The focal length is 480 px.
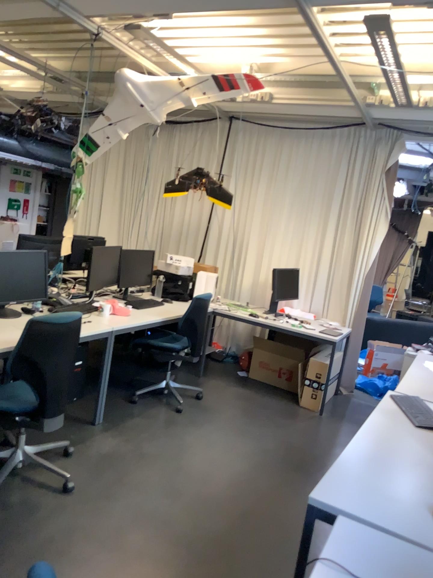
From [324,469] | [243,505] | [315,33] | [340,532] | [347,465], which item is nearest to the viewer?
[340,532]

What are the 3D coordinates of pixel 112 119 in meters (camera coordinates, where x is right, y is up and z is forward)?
(-0.92, 1.47, 4.19)

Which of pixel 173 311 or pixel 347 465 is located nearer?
pixel 347 465

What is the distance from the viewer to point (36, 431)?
3.13 meters

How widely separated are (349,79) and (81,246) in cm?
277

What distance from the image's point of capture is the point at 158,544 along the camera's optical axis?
230 cm

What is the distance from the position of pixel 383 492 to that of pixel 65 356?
170cm

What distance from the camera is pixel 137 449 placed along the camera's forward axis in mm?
3189

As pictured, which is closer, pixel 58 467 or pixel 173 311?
pixel 58 467

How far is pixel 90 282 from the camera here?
3932mm

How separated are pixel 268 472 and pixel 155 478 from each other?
2.53 feet

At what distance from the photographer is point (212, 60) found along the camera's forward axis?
4.55 m

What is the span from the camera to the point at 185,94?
13.6 ft

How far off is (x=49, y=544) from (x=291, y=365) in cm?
314

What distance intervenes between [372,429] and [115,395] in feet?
8.04

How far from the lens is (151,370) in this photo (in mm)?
4828

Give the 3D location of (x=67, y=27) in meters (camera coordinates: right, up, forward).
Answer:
(-1.10, 1.91, 3.52)

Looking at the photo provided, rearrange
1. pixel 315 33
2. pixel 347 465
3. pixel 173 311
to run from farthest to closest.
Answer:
pixel 173 311 → pixel 315 33 → pixel 347 465

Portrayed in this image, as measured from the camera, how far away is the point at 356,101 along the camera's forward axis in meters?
4.43

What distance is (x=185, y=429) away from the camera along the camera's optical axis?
11.9 feet

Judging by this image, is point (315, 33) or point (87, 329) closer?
point (87, 329)

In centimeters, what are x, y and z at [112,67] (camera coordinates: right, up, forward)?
(-84, 175, 382)

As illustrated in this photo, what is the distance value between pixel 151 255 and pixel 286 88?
6.89 ft
